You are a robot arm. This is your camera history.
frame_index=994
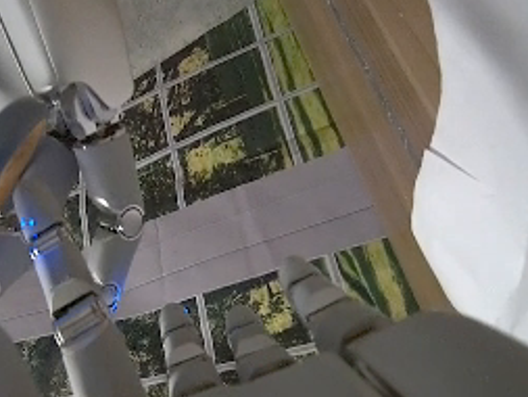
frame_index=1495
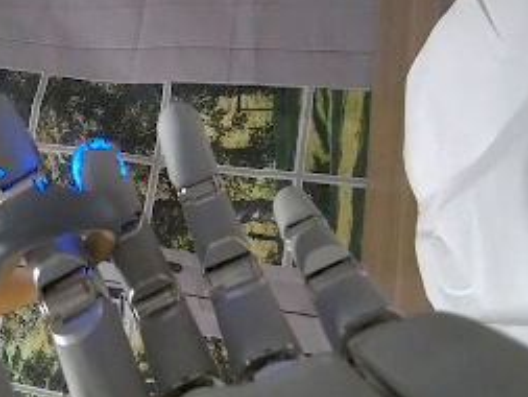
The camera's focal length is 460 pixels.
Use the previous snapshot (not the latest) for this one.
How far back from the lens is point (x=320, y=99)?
roughly 85.2 centimetres

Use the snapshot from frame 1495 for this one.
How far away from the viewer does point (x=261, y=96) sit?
roughly 71.1 centimetres

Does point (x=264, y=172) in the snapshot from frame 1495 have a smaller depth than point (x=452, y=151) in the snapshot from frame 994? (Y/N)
N

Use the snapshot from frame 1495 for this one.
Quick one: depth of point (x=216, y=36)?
roughly 72.9 centimetres

